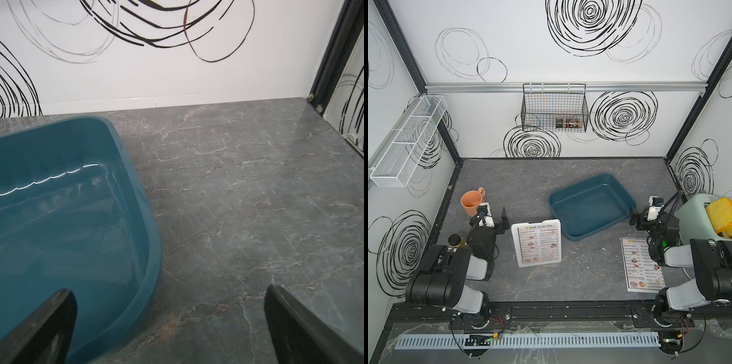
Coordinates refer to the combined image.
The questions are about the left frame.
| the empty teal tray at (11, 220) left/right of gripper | left |
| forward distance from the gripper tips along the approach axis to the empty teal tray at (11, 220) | 5.1 inches |
